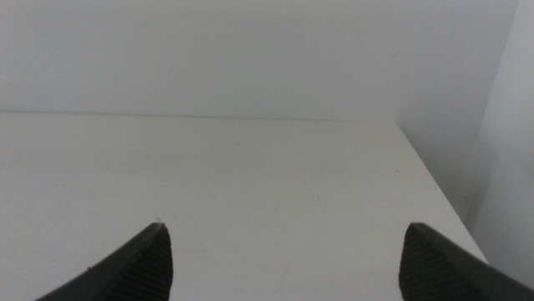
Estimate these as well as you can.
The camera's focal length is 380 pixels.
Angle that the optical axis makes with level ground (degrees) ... 28 deg
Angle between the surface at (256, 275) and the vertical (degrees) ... 90 deg
